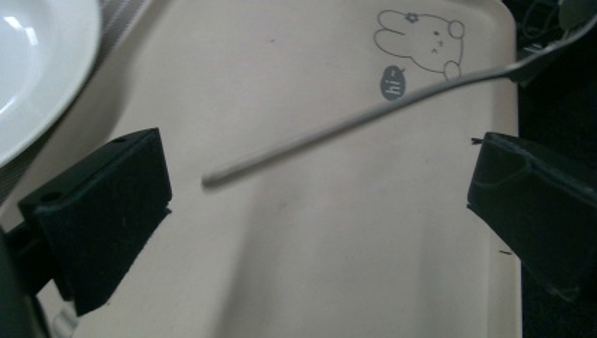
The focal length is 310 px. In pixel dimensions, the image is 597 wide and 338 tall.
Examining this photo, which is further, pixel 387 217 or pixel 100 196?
pixel 387 217

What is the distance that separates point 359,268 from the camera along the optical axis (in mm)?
168

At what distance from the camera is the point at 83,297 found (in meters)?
0.06

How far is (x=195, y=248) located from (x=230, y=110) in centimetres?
8.8

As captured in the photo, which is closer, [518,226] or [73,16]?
[518,226]

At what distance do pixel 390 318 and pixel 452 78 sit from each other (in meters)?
0.17

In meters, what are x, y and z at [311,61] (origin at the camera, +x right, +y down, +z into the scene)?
(0.009, -0.078, 0.220)

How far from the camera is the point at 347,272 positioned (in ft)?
0.55

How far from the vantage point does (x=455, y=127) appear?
0.689ft

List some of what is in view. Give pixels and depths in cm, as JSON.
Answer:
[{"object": "rabbit drawing", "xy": [424, 37], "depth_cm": 24.0}, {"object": "spoon handle", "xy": [296, 148], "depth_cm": 19.2}]

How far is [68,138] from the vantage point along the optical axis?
176 mm

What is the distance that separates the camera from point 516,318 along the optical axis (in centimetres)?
15.7

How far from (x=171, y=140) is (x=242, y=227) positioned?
7.0 cm

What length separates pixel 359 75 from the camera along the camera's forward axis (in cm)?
21.9

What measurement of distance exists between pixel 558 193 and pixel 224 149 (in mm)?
160

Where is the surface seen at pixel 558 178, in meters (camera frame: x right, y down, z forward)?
(0.053, 0.002, 0.061)

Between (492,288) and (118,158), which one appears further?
(492,288)

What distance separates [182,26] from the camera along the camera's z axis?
22.0 centimetres
